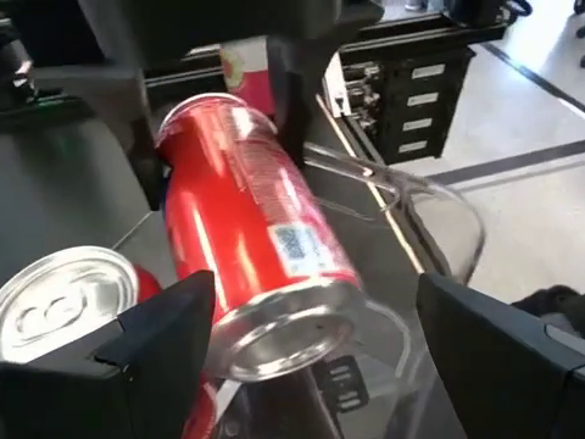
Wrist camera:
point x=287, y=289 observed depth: 121 millimeters.
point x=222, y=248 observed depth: 133 millimeters.
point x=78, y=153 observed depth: 416 millimeters.
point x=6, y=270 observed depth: 312 millimeters.
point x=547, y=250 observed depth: 1259 millimeters.
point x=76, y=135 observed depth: 439 millimeters.
